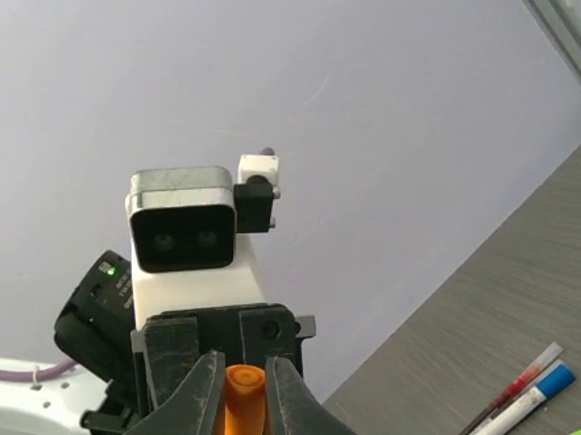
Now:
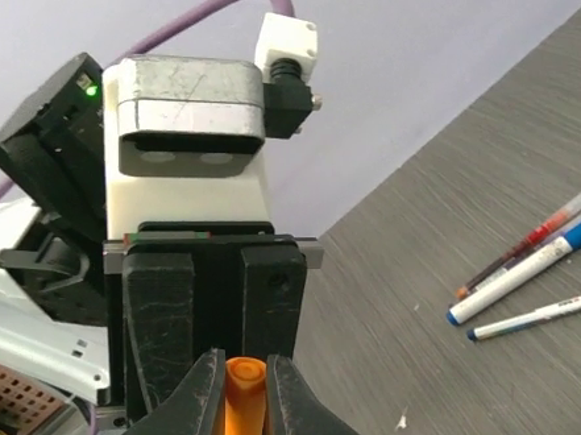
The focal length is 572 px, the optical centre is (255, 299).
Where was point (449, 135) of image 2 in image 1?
[434, 303]
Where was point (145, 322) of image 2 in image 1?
moved
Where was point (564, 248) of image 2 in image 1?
[538, 397]
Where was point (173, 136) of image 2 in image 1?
moved
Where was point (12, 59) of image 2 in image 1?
[55, 258]
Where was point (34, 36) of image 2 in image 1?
[74, 238]
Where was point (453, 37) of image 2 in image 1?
[429, 222]
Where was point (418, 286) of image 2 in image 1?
out of view
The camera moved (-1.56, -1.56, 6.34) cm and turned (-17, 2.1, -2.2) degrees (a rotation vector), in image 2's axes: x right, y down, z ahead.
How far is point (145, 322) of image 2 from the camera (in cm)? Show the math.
In image 1: it moved, so can't triangulate
Depth by eye ≈ 18.6 cm
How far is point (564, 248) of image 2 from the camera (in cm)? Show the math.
In image 1: (538, 397)
Lens distortion: small
With the camera's turn undone = (538, 397) rotated by (17, -2.1, 2.2) degrees = (509, 236)
Shift in x = 509 − 564 = -55 px
Pixels from centre = 509 − 255 = 254 px
Depth = (focal length × move right − pixels from centre × move ahead) / shift = (572 × (-1.56) − 254 × 6.34) / (-55) = (-892.32 − 1610.36) / (-55) = -2502.68 / (-55) = 45.5 cm
